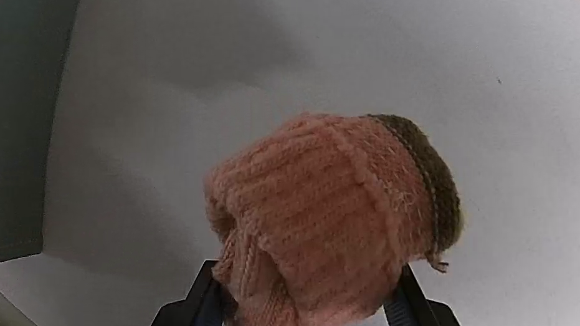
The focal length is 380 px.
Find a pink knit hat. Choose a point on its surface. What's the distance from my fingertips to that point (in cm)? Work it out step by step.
Where the fingertips would meet: pixel (306, 279), depth ≈ 12.9 cm
Pink knit hat: pixel (318, 214), depth ≈ 8.6 cm
Forward = object depth − fingertip depth = 8.6 − 12.9 = -4.3 cm
Right of the fingertips ≈ 0.2 cm
Down from the fingertips ≈ -2.7 cm
Straight-line distance = √(forward² + right² + down²) = √((-4.3)² + 0.2² + (-2.7)²) = 5.1 cm
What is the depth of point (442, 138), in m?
0.214
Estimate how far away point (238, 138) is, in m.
0.241
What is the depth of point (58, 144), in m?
0.275
